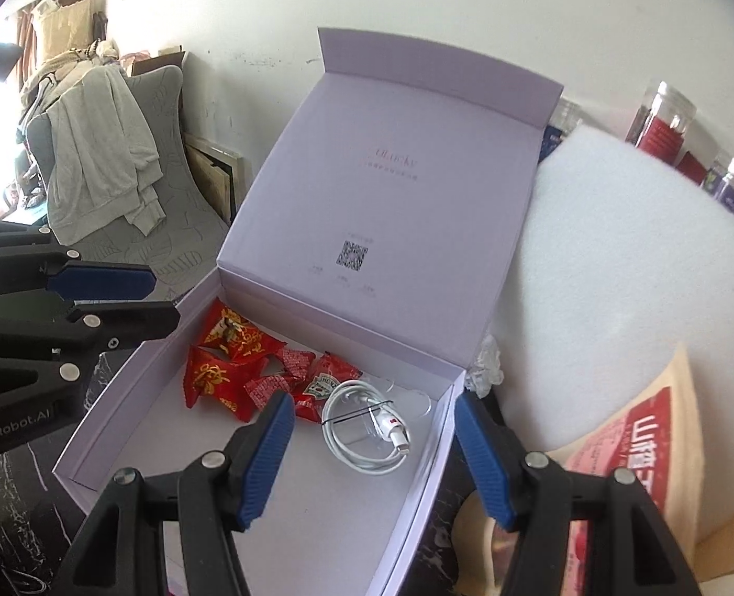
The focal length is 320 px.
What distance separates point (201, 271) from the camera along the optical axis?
0.699 m

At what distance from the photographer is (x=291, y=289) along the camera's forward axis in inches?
9.47

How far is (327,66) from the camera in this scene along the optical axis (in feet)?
0.861

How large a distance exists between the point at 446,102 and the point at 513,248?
0.482ft

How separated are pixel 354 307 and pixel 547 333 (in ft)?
0.464

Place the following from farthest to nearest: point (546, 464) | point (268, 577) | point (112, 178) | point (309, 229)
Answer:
point (112, 178) > point (309, 229) > point (268, 577) > point (546, 464)

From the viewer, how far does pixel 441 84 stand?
239 millimetres

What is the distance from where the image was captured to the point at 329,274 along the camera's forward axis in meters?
0.237

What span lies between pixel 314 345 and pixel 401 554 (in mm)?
179

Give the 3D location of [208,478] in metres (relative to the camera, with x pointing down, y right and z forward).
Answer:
(0.045, -0.040, 0.065)

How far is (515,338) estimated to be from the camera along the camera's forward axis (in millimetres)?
230

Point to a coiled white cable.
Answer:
[370,420]

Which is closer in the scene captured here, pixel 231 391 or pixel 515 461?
pixel 515 461

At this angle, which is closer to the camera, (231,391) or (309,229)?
(231,391)

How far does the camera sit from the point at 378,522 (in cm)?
18.5

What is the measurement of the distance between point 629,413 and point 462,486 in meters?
0.142

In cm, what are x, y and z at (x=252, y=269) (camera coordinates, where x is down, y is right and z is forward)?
(-2.3, -9.2, 24.7)

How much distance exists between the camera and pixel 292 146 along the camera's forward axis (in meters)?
0.259
